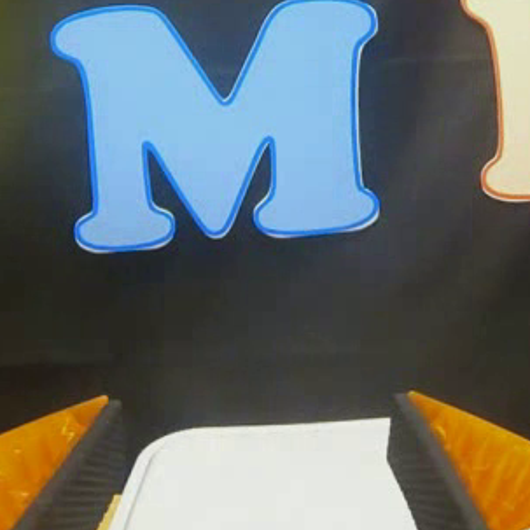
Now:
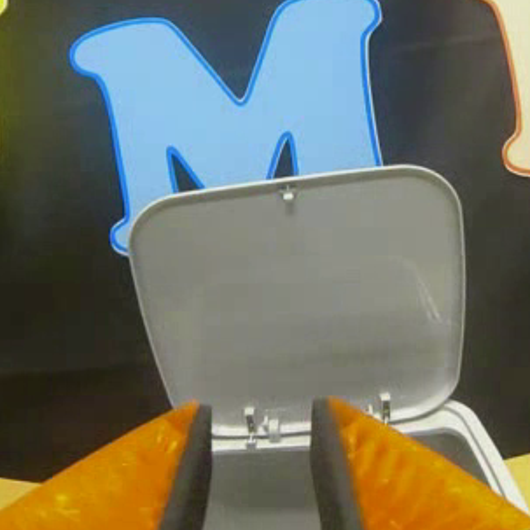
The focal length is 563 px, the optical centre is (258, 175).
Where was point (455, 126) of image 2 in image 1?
[437, 145]
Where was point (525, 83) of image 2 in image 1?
[510, 107]
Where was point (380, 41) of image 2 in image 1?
[372, 52]
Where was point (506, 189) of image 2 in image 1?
[480, 211]
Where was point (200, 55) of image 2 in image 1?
[187, 49]
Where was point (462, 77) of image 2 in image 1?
[449, 96]
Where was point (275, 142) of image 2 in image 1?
[256, 146]
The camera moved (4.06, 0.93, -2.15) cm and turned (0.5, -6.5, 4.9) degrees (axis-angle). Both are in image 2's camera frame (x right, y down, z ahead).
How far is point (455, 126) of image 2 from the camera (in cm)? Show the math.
Match in image 1: (437, 145)
Lens distortion: too large to triangulate
Depth by eye ≈ 59.2 cm
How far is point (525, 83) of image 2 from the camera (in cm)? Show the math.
Match in image 1: (510, 107)
Lens distortion: too large to triangulate
Depth by eye ≈ 58.2 cm
